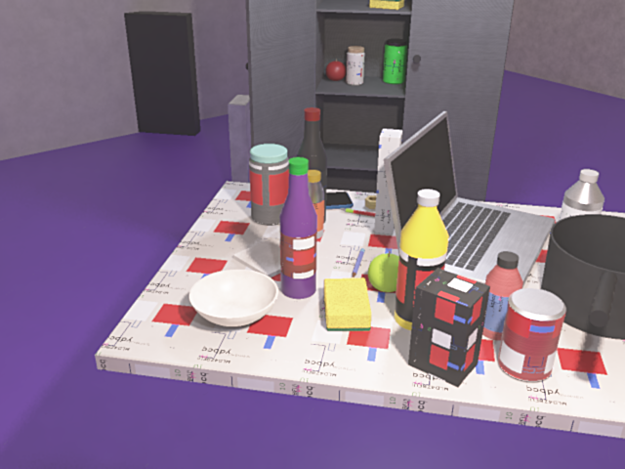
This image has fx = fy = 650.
Find the difference in distance from the camera, the tile at pixel column 262, row 257 versus the bottle at pixel column 500, row 292.
23.6cm.
What depth does the camera see the box at pixel column 383, row 202 at?
124.2cm.
Camera distance of the can at pixel column 531, row 334?
84.9cm.
Identify the one closer to the camera: the point at column 108, row 382 or the point at column 413, row 165.
The point at column 413, row 165.
Let me know the depth of the point at column 496, row 2.
208.1cm.
